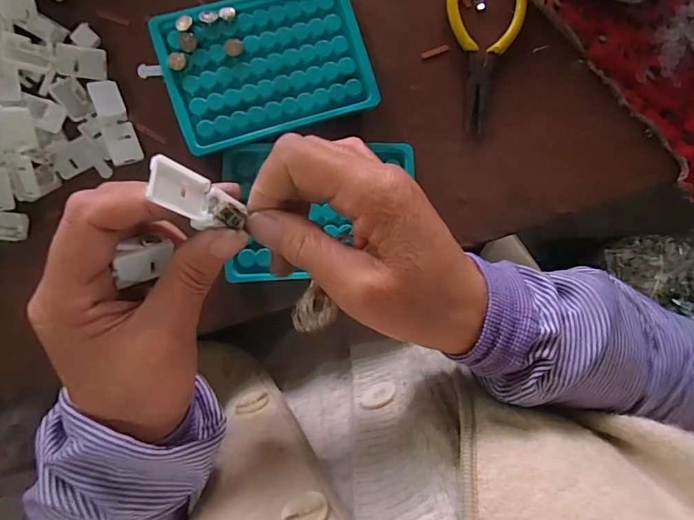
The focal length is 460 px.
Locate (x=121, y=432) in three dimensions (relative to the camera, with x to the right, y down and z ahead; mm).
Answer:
(-100, 76, 218)

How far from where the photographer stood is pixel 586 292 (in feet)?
0.81

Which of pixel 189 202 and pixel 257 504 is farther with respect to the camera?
pixel 257 504

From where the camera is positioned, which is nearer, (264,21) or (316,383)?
(264,21)

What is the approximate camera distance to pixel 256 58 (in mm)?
310

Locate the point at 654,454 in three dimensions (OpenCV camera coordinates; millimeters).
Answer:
(151, 95, 221)

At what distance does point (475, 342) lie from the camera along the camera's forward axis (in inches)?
8.38

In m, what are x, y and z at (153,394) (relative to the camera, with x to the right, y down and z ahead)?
(-0.086, 0.060, 0.218)

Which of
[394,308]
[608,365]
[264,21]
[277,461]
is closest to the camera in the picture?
[394,308]

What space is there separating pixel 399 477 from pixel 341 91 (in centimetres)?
24.3

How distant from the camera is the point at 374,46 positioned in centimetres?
33.5

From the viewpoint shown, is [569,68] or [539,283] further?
[569,68]

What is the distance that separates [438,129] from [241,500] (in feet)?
0.88

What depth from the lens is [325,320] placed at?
232mm

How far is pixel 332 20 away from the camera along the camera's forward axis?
0.31 meters

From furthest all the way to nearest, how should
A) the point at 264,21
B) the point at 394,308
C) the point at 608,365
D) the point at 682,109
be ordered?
the point at 682,109 → the point at 264,21 → the point at 608,365 → the point at 394,308

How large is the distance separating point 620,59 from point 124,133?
1.221ft

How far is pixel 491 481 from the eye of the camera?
21.0 centimetres

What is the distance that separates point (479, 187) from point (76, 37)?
0.29 m

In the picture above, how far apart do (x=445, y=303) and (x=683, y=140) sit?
28.8 cm

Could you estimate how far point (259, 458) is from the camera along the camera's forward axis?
271mm

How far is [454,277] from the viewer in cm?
20.3

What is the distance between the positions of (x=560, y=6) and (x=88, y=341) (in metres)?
0.38
